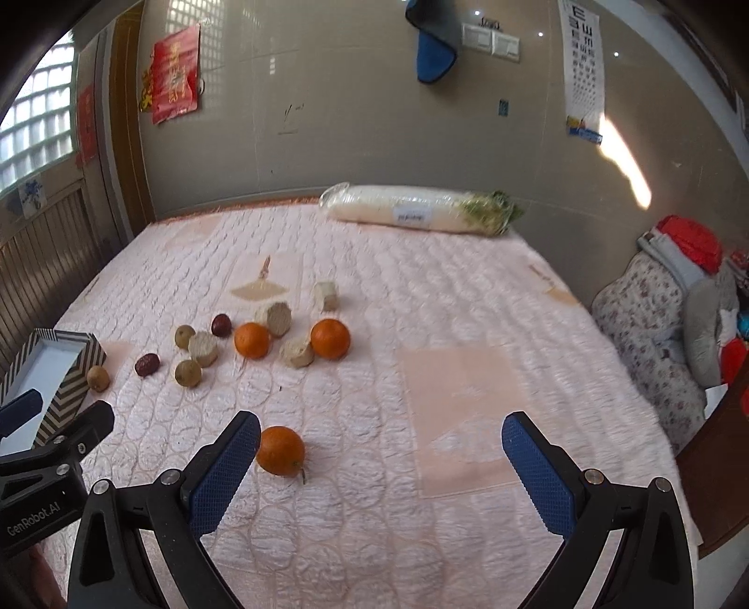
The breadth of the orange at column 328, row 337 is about 33 mm.
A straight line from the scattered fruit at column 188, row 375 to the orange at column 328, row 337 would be 127 mm long.
